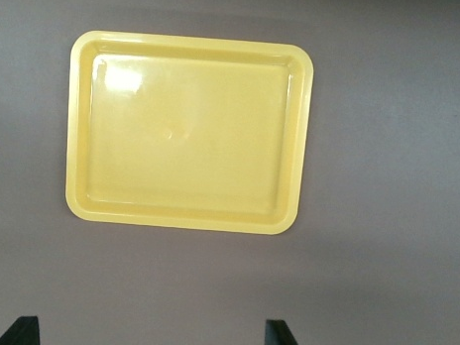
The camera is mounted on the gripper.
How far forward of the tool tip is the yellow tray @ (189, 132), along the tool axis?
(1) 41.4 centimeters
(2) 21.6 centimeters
1
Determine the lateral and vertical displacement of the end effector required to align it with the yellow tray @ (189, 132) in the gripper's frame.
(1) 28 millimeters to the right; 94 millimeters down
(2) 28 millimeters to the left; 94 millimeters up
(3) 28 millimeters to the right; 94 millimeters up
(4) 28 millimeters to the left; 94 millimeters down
3
